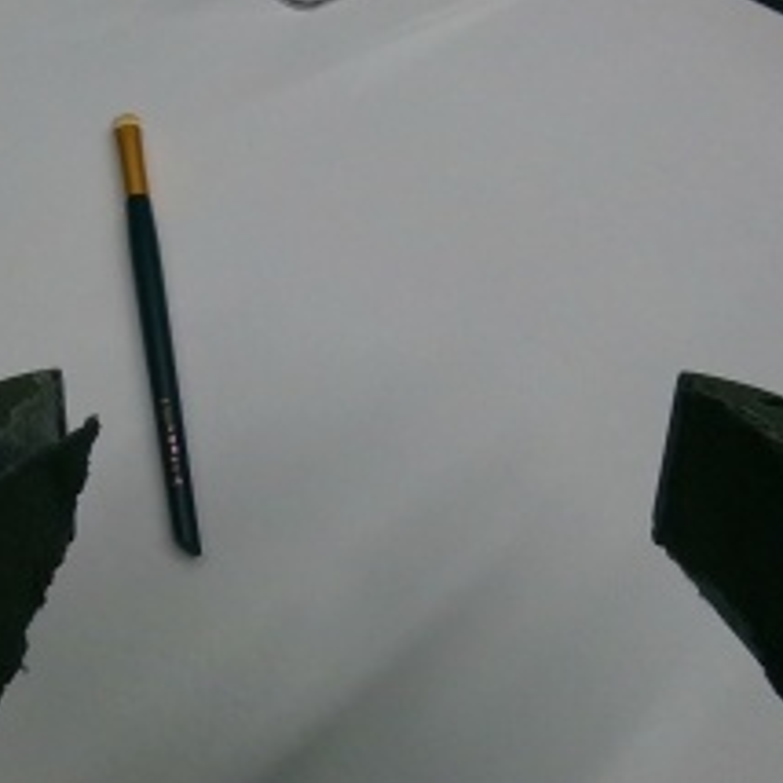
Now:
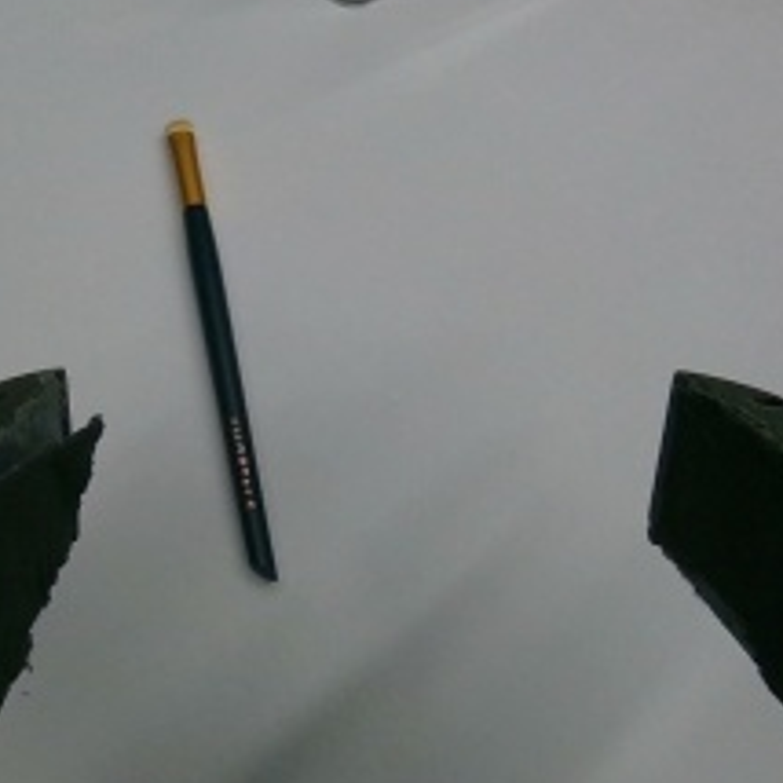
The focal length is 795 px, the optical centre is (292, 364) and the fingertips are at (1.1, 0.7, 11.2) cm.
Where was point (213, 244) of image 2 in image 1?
[154, 233]
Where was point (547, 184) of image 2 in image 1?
[493, 182]
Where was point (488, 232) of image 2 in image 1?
[433, 227]
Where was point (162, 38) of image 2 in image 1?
[114, 37]
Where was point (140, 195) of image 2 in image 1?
[86, 188]
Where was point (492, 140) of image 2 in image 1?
[438, 139]
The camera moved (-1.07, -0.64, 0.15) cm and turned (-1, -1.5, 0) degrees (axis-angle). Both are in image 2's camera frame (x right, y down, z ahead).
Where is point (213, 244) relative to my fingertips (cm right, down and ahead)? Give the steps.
In image 1: (154, 233)
Lens distortion: small
With the camera's turn undone = (154, 233) rotated by (1, 1.5, 0) degrees = (175, 219)
Disparity in x = 175 - 213 = -38 px
Pixels from centre = 175 - 292 = -117 px
Depth = (focal length * move right - pixels from centre * move ahead) / disparity = (795 * (-1.07) - (-117) * 0.15) / (-38) = (-850.65 - (-17.55)) / (-38) = -833.1 / (-38) = 21.9 cm
Right of the camera = (x - centre x) * depth / focal length = (213 - 292) * 21.9 / 795 = -2.2 cm
Down from the camera = (y - centre y) * depth / focal length = (244 - 364) * 21.9 / 795 = -3.3 cm
Offset = (right, down, depth) - fingertips = (-2.2, -3.3, 21.9) - (1.1, 0.7, 11.2) = (-3.3, -4.0, 10.7) cm
Would closing now pinch that exact spot? no
